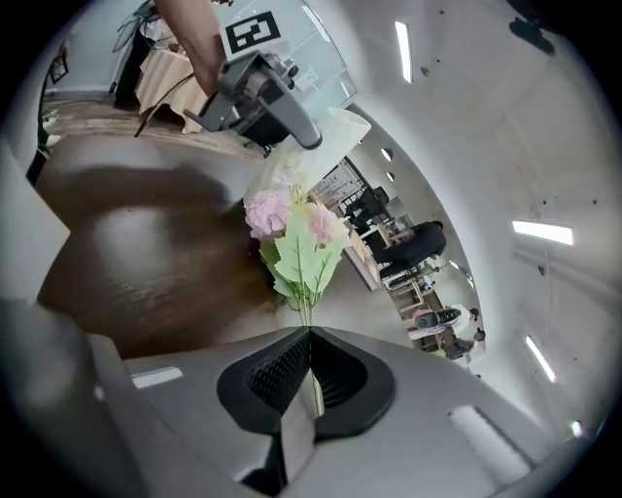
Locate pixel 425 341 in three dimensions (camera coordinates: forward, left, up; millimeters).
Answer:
(3886, -3985, -3167)

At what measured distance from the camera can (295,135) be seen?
0.13 metres

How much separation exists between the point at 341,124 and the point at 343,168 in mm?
290

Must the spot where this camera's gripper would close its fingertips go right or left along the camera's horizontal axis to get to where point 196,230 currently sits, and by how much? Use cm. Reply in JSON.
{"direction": "left", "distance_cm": 12.3}

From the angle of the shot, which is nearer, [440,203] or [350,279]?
[350,279]

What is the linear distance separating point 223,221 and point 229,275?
77mm

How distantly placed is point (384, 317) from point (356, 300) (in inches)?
7.89

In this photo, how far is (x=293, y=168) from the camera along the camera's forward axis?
0.527 feet

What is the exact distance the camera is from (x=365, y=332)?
0.31m

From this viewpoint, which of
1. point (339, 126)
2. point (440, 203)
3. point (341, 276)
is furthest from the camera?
point (440, 203)

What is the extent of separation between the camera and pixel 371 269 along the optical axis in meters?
0.45

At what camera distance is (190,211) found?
0.471 ft

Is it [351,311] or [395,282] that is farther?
[395,282]

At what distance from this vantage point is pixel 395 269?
2069mm

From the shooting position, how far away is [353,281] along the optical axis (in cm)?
38.3

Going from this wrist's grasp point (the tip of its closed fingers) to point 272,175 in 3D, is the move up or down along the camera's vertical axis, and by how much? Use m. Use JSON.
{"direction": "up", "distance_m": 0.149}

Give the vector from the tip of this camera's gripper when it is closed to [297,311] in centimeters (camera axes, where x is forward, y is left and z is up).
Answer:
(8.8, 1.1, -3.0)

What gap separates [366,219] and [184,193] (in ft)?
8.42

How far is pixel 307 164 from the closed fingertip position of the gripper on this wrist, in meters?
0.16

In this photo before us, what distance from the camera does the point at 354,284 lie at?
1.251 ft

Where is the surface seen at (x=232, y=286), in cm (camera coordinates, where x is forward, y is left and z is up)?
(14.6, 8.5, -3.8)

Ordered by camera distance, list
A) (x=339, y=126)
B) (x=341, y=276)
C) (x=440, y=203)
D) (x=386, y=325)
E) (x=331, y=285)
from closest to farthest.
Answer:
(x=339, y=126)
(x=331, y=285)
(x=341, y=276)
(x=386, y=325)
(x=440, y=203)

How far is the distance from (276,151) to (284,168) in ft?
0.11

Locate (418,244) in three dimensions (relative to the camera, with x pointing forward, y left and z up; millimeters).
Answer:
(1826, -1529, 96)

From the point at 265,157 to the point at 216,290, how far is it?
2582 millimetres

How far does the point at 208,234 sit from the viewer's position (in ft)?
0.50

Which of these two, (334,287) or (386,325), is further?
(386,325)
